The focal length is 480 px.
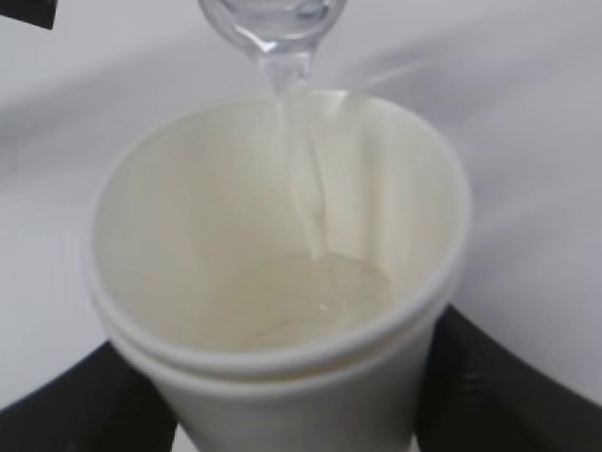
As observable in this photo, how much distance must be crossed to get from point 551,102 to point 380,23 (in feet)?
0.51

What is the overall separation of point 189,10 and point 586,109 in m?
0.36

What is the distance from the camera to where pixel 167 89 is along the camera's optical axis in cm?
36.0

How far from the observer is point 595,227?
8.26 inches

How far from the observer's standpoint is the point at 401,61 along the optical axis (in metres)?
0.33

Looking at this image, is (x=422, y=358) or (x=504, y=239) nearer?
(x=422, y=358)

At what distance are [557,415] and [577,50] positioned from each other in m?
0.30

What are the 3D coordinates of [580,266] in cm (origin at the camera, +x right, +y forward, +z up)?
(11.4, 19.9, -1.6)

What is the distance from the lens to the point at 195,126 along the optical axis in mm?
105

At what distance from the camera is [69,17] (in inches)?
19.73

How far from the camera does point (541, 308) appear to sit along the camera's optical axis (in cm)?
19.0

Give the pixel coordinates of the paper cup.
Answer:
(277,285)

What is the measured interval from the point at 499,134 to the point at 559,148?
30 millimetres

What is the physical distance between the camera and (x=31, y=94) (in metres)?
0.40

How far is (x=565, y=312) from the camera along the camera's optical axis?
0.19 metres

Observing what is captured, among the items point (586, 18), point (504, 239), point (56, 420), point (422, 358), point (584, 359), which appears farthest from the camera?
point (586, 18)

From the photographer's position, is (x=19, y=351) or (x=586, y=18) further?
(x=586, y=18)

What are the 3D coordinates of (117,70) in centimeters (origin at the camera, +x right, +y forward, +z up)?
(-15.3, 39.6, 12.9)
